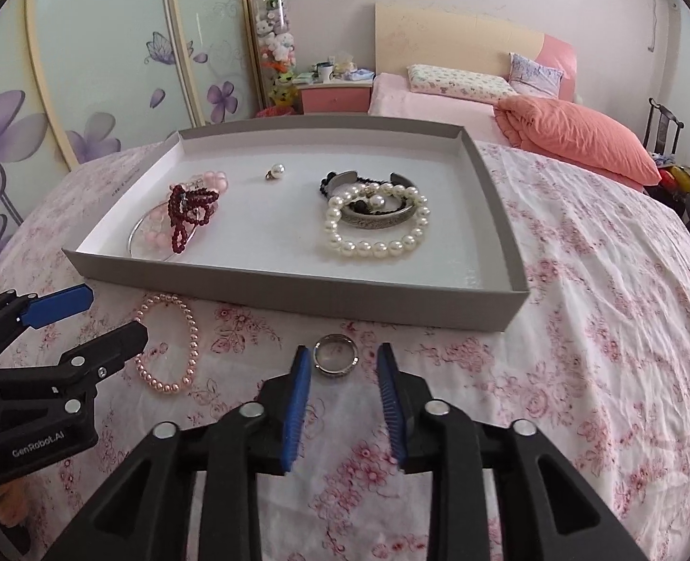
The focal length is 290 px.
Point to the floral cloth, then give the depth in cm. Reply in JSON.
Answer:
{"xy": [583, 304], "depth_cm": 14.6}

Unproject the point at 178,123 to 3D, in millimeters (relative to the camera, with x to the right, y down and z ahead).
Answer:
(-839, -789, 1147)

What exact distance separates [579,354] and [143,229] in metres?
0.322

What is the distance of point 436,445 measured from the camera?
6.4 centimetres

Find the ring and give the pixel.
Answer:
(336, 354)

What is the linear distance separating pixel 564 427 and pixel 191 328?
206 mm

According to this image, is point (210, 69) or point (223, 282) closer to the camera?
point (223, 282)

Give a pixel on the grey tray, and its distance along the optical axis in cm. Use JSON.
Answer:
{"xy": [297, 287], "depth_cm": 13.2}

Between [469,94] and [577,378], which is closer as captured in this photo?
[577,378]

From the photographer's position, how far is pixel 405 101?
1.243m

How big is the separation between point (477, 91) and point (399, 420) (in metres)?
1.754

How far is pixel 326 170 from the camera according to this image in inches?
9.66

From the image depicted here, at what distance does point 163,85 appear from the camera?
3.121 ft

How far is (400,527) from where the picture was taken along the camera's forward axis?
0.282ft

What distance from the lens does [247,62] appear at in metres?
1.567

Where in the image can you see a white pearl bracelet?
(374, 244)

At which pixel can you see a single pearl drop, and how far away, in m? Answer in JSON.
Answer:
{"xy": [276, 171], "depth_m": 0.236}

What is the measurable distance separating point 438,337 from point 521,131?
1132 millimetres

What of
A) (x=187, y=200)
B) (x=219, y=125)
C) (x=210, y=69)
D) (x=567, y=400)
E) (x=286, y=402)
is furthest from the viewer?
(x=210, y=69)

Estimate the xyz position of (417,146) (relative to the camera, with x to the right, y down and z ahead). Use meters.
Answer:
(0.071, -0.131, 0.262)

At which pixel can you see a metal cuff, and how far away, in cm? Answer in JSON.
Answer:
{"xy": [378, 218], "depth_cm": 18.8}

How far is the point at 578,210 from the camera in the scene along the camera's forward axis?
0.214 meters

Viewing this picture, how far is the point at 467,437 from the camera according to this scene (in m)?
0.062
